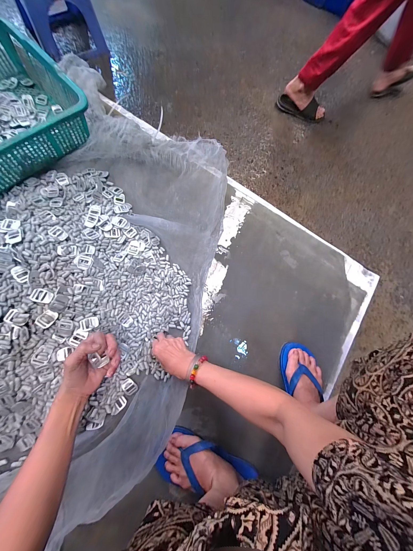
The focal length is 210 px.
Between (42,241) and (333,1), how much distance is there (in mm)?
1751

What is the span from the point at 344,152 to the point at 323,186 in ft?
0.703

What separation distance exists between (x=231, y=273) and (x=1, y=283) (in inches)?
21.21

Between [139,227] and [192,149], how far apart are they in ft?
0.980

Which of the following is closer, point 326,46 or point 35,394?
point 35,394

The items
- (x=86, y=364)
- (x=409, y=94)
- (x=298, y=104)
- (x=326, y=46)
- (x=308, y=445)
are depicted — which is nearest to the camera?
(x=308, y=445)

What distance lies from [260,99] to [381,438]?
1.225 metres

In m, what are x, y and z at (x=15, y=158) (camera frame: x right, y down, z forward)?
(-0.487, -0.299, 0.528)

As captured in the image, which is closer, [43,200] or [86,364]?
[86,364]

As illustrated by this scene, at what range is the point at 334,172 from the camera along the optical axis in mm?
921

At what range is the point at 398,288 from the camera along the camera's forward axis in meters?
0.838

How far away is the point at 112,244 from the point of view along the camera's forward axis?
0.558 m

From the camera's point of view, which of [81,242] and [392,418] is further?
[81,242]

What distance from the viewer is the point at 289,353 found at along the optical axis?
0.559 metres

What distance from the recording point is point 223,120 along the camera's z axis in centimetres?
90.6

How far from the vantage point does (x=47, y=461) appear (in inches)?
11.94

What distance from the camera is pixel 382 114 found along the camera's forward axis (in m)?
1.013

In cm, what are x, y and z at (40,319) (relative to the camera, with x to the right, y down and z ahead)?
(-35.4, 9.4, 44.0)

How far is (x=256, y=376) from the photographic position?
0.556 metres

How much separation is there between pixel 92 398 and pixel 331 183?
114.2cm

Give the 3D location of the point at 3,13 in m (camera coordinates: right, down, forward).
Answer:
(-0.842, -1.084, 0.857)

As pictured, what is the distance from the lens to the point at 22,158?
53.9 centimetres

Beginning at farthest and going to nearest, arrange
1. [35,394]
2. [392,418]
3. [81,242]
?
1. [81,242]
2. [35,394]
3. [392,418]
